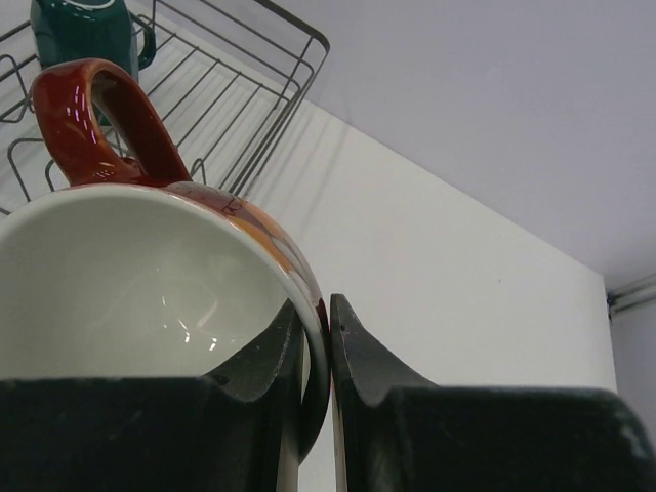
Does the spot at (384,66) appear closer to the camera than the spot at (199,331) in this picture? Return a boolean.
false
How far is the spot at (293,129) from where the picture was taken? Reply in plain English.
I'd estimate 0.529m.
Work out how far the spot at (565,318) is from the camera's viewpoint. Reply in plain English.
Around 0.565m.
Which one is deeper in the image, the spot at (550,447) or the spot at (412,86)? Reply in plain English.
That would be the spot at (412,86).
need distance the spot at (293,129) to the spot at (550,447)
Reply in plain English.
About 0.531m apart.
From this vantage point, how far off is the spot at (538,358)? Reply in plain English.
It's roughly 0.509m from the lens.
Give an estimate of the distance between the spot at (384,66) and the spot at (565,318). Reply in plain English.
Roughly 0.426m in a straight line.
